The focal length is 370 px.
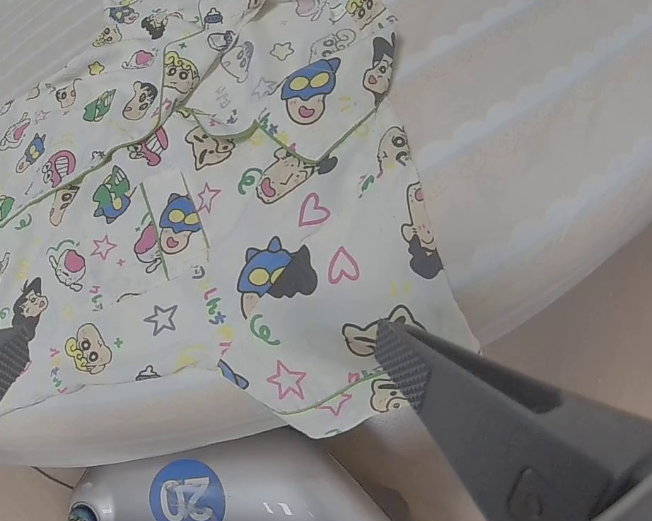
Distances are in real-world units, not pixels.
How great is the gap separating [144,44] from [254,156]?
0.772ft

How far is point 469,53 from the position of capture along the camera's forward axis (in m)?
0.265

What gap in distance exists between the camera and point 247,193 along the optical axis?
0.260 metres

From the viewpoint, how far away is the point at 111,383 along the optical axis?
0.818ft

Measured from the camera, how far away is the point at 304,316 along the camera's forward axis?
0.780 feet

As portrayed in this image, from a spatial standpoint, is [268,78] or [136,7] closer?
[268,78]

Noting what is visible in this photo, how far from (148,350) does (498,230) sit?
247 millimetres

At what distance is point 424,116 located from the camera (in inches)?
10.24

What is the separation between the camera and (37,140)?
334 millimetres

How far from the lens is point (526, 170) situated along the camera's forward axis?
24.0 centimetres

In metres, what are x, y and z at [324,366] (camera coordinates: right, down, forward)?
(0.001, 0.064, 0.234)

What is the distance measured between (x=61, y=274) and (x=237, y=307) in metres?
0.181

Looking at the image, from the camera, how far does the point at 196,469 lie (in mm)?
397

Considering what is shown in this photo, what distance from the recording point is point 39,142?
33.2 cm

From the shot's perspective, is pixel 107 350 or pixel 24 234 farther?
pixel 24 234

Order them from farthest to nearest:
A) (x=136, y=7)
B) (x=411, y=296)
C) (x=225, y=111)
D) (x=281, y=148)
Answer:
(x=136, y=7)
(x=225, y=111)
(x=281, y=148)
(x=411, y=296)

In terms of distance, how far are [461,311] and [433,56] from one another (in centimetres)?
18.9

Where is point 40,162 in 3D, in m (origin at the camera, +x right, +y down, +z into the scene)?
(-0.321, -0.098, 0.321)

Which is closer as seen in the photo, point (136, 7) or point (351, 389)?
point (351, 389)

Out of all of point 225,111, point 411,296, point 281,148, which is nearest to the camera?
point 411,296

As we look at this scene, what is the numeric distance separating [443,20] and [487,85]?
0.248 ft

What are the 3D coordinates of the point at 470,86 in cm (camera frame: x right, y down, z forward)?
(11.5, -11.9, 25.9)

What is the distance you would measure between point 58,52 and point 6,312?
398mm
